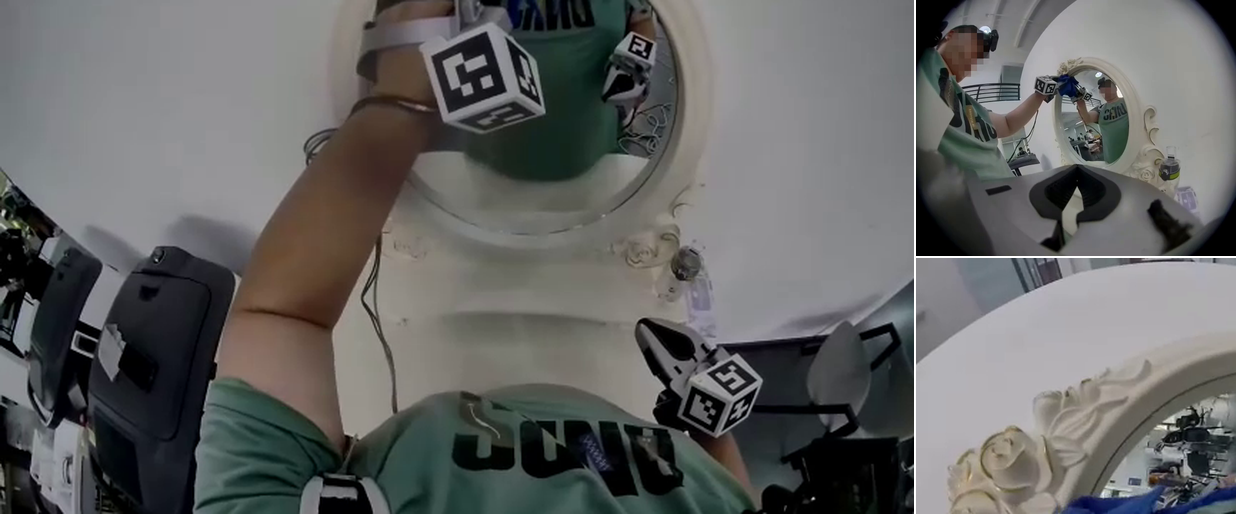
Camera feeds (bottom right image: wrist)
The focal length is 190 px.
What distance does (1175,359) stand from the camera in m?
0.172

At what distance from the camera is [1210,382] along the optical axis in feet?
0.597

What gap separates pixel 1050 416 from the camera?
0.129m

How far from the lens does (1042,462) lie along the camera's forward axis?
102 millimetres

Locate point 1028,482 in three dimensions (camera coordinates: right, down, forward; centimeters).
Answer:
(-2.7, 5.2, 9.3)

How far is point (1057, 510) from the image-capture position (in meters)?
0.087

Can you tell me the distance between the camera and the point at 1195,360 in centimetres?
16.8

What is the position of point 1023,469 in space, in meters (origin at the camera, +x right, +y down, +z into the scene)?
(-0.030, 0.045, 0.096)

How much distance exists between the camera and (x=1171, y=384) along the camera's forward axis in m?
0.164

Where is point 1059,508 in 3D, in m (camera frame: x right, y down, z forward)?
(-0.010, 0.066, 0.088)

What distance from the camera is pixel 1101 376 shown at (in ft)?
0.541

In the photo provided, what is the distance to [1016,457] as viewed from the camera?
9.6 centimetres
